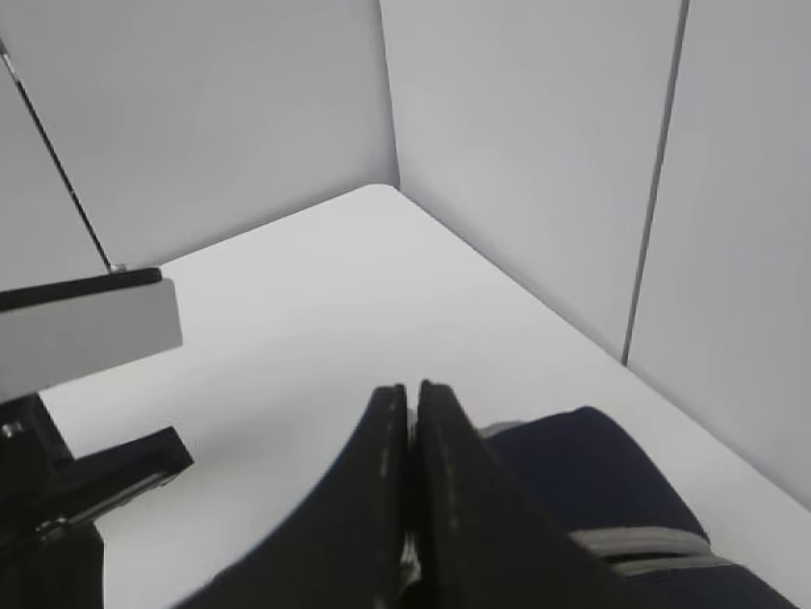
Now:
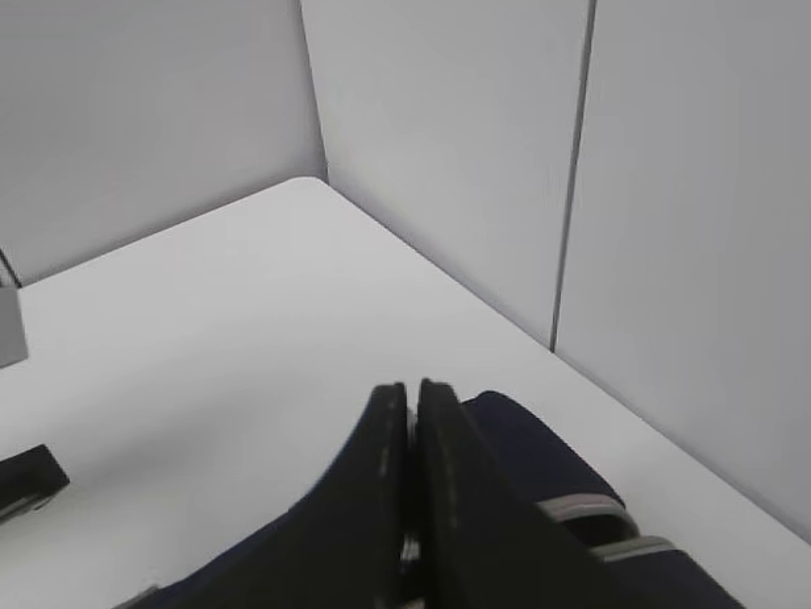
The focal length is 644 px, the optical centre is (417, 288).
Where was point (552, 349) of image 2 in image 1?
[624, 363]
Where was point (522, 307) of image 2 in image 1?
[594, 320]
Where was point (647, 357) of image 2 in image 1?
[724, 376]
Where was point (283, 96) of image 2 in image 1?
[362, 106]
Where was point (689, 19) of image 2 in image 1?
[786, 42]
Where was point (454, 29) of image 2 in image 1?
[540, 46]
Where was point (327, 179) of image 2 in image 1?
[399, 187]
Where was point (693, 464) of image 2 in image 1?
[768, 486]
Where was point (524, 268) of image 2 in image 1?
[599, 281]
